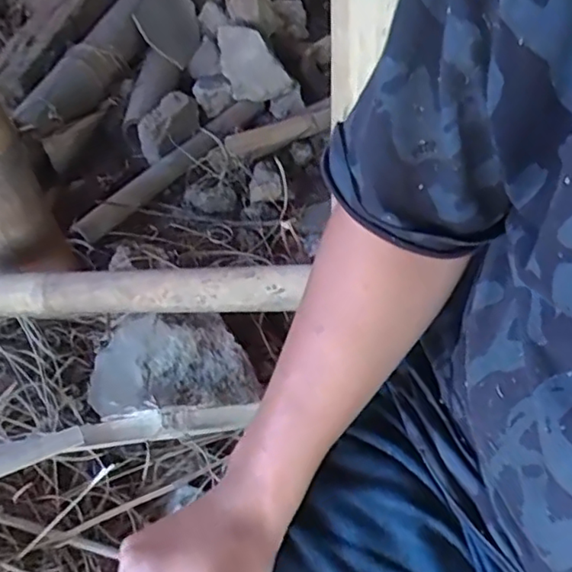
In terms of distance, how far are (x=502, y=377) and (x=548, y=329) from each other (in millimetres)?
38

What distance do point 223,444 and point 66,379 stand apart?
0.207 m

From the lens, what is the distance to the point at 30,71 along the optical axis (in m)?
1.121

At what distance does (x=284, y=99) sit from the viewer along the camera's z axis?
1.084 meters

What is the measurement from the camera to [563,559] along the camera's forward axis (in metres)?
0.273

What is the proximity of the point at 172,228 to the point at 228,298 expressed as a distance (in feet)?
1.274

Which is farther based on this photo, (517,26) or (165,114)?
(165,114)

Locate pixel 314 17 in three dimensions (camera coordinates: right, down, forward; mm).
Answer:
(62, -579, 1315)

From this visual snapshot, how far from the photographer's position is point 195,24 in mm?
1275

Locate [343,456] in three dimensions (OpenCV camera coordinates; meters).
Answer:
(0.036, 0.106, 0.381)

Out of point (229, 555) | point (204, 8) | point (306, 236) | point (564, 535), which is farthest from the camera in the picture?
point (204, 8)

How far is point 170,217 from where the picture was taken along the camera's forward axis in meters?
0.906

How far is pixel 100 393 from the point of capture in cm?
66.6

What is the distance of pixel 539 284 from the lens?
24.5cm

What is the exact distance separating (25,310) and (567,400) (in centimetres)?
48.9

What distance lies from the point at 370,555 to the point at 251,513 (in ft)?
0.234

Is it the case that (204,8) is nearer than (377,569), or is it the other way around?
(377,569)

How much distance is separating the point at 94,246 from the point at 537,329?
71.3 centimetres

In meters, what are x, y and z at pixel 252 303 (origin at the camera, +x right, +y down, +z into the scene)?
(-0.029, 0.015, 0.536)

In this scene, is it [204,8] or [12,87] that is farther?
[204,8]

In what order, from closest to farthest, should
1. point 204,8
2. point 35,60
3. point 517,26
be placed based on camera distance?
point 517,26, point 35,60, point 204,8

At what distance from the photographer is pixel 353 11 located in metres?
0.383

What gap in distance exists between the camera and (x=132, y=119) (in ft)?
3.494
